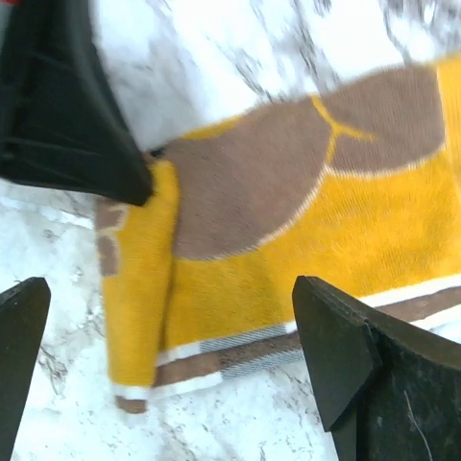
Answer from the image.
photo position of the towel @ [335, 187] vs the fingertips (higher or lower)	higher
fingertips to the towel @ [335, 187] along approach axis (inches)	3
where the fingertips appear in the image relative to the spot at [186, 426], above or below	above
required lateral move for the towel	right
